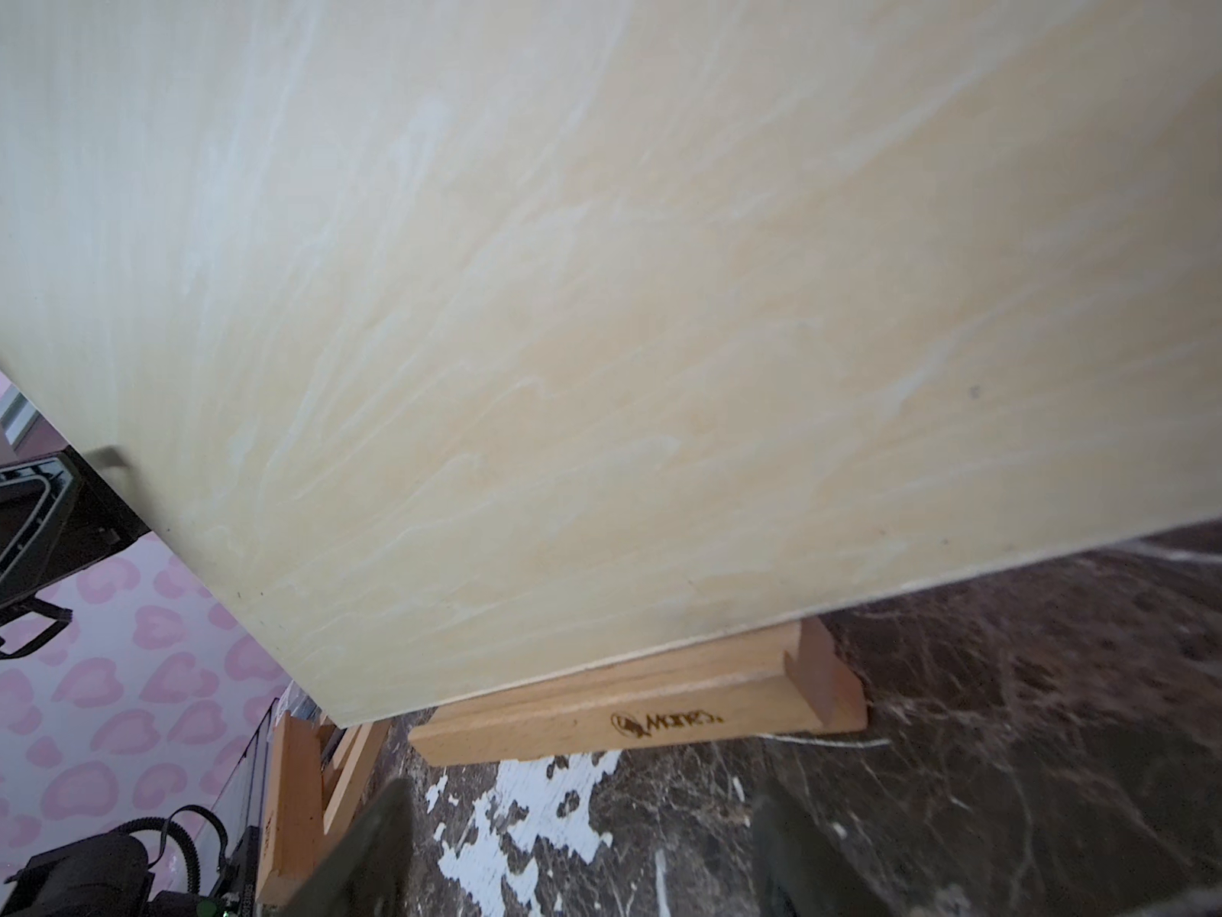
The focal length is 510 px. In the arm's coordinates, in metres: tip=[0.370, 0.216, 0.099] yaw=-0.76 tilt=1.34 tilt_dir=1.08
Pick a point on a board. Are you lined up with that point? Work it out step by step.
Board: at (568, 335)
Spot straight below the gripper: (859, 833)
Offset right in the picture ≈ 0.023 m (measured parallel to the ground, though from here the point appears left of the landing spot)
Offset up in the picture ≈ 0.070 m
Picture right, in the arm's axes = (cos(yaw), sin(yaw)) = (cos(-0.76), sin(-0.76)) = (0.725, -0.689)
Picture up, in the arm's axes = (-sin(yaw), cos(yaw)) = (0.689, 0.725)
Move = offset right · picture right + offset up · picture up = 0.023 · (0.725, -0.689) + 0.070 · (0.689, 0.725) = (0.065, 0.035) m
Target = tip + move = (0.370, 0.216) + (0.065, 0.035) = (0.435, 0.251) m
Distance to move = √(0.065² + 0.035²) = 0.074 m
Lined up (within 0.02 m)? 0.074 ≥ 0.02, so no
